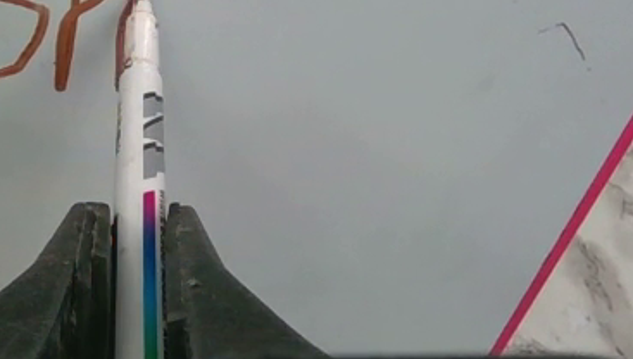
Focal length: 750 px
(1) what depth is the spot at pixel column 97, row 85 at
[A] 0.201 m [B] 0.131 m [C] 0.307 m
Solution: [A]
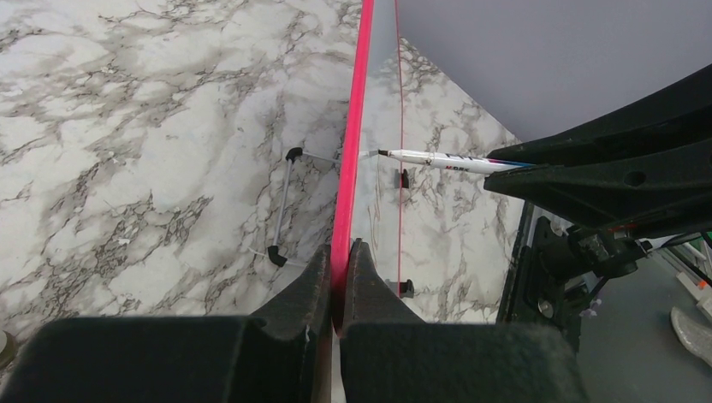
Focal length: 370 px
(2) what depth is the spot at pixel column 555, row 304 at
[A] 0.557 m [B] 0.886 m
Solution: [A]
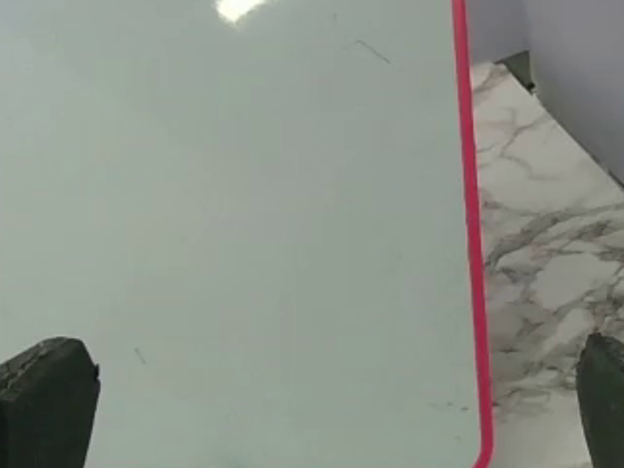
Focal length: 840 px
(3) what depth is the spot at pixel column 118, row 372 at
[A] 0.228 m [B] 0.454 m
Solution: [B]
